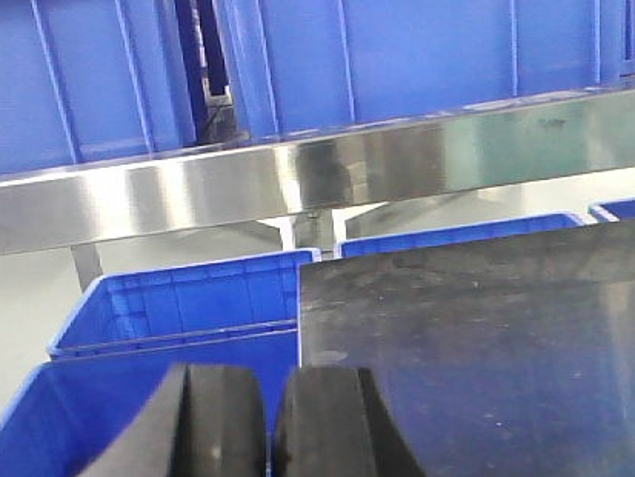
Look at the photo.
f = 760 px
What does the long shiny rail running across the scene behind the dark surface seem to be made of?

It seems to be made of metal, probably stainless steel.

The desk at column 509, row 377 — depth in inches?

Roughly 16.9 inches.

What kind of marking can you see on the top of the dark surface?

Small pale specks and scuffs

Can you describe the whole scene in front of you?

A dark, flat surface fills the lower right, with open blue bins beside and behind it. A shiny silver rail runs across the scene, with tall blue containers above it. Two dark gripper fingers are visible at the bottom edge.

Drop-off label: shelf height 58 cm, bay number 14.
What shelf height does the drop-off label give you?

The label gives a shelf height of 58 cm.

